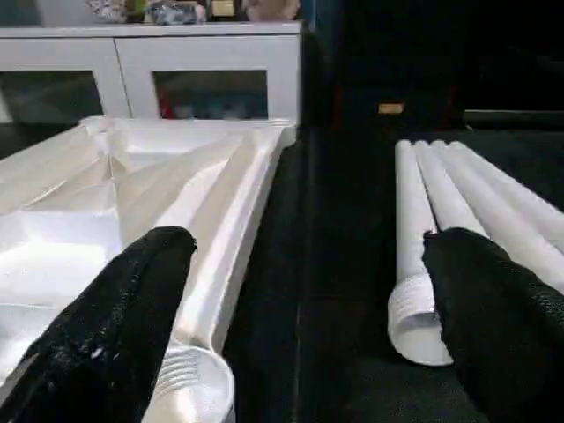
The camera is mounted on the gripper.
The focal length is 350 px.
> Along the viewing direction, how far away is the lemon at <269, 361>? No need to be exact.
I can't answer that: there isn't a lemon in the photo.
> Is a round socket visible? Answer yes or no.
yes
